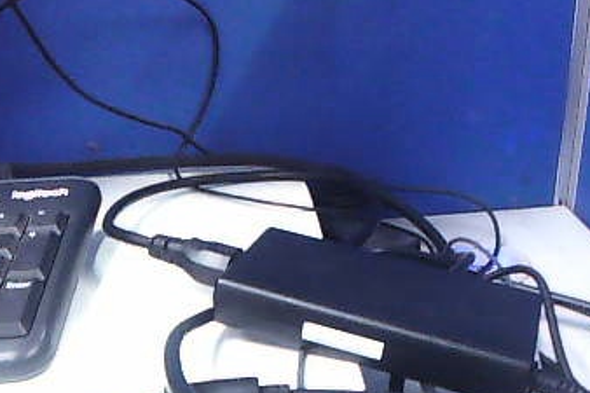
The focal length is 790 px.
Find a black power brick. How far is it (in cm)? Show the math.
Location: (451, 329)
Edge pixels: (226, 270), (535, 351)
Apparent size = sqrt((535 - 226)^2 + (351 - 270)^2) = 319 px
True size ≈ 12.8 cm
Distance from the camera = focal length * true size / apparent size = 790 * 12.8 / 319 = 31.7 cm
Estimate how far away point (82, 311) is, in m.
0.368
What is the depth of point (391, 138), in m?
0.570
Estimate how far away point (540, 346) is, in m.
0.348
